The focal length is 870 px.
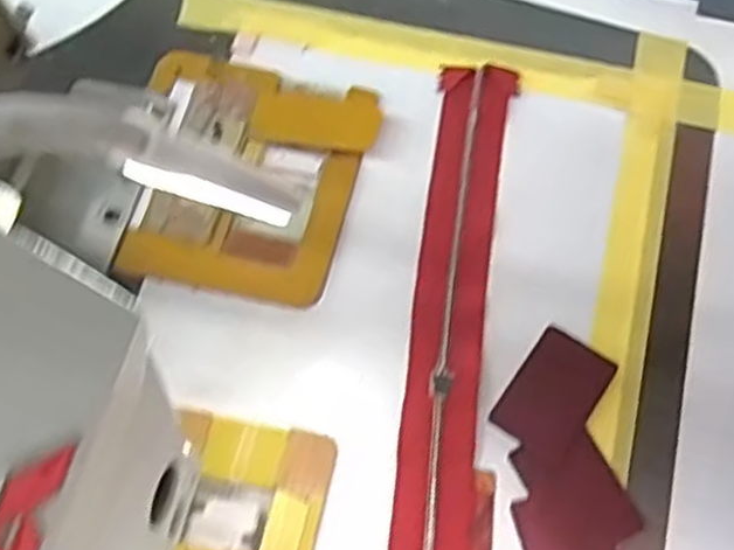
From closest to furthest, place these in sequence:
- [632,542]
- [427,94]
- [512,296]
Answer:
[632,542], [512,296], [427,94]

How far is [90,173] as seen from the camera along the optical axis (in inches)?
16.33

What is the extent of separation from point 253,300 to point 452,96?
138 millimetres

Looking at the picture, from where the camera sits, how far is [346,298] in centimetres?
38.7

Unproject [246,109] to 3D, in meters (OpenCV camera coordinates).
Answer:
(-0.057, -0.079, 0.424)

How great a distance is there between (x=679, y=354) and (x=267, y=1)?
271 millimetres

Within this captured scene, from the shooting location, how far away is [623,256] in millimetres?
382

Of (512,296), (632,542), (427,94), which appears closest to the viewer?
(632,542)

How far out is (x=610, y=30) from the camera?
0.431 m

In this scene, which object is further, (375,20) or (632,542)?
(375,20)

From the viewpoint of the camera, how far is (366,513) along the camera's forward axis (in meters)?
0.352

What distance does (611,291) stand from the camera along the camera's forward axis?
37.7 centimetres

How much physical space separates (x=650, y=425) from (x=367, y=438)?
0.386ft

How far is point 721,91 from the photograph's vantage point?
1.347 feet

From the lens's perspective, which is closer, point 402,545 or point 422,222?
point 402,545

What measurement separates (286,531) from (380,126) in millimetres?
183

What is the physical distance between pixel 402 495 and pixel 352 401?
44 mm

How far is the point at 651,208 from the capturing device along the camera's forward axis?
387 millimetres

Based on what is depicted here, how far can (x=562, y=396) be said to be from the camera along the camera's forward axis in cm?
36.3

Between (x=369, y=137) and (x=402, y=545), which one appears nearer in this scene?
(x=402, y=545)

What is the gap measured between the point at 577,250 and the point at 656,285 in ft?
0.124

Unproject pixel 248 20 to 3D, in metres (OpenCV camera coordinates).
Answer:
(-0.060, -0.130, 0.450)

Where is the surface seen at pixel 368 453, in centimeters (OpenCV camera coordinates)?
(0.1, 7.2, 35.9)
